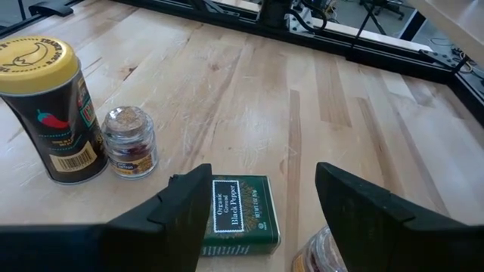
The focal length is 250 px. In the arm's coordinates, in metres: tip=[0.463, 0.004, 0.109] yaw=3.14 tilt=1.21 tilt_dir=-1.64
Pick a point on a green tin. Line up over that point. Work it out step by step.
Green tin: at (243, 233)
Going straight down, the gripper lands at: (228, 269)
Gap right in the picture ≈ 0.004 m
Gap up in the picture ≈ 0.012 m
Picture right, in the arm's axes = (cos(yaw), sin(yaw)) = (cos(3.14), sin(3.14)) = (-1.000, 0.002)
Picture up, in the arm's axes = (-sin(yaw), cos(yaw)) = (-0.002, -1.000)
Move = gap right · picture right + gap up · picture up = 0.004 · (-1.000, 0.002) + 0.012 · (-0.002, -1.000) = (-0.004, -0.012) m
Goal = tip + move = (0.463, 0.004) + (-0.004, -0.012) = (0.459, -0.008) m
Distance to move = √((-0.004)² + (-0.012)²) = 0.013 m
Lined up before the move (within 0.02 m)? 0.013 < 0.02, so yes
